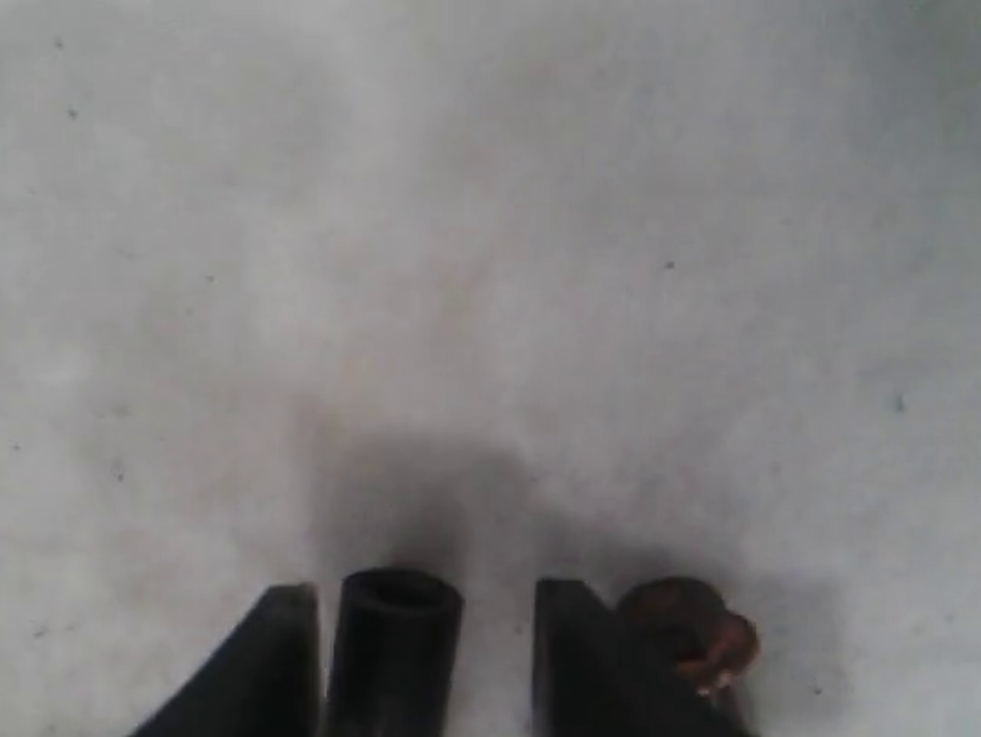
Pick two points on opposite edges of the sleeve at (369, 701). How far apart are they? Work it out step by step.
True span ≈ 1.7 cm
Endpoints: (328, 695), (445, 713)
Span in the image = √((445 - 328)² + (713 - 695)²) = 118 px
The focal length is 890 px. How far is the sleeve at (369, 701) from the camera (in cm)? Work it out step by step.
Depth = focal length · true span / span in the image = 890 · 1.7 / 118 = 12.8 cm
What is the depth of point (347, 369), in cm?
14.3
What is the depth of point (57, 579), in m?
0.15
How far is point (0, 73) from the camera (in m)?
0.15
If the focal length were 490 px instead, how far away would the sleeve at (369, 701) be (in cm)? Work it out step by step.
Depth = focal length · true span / span in the image = 490 · 1.7 / 118 = 7.1 cm
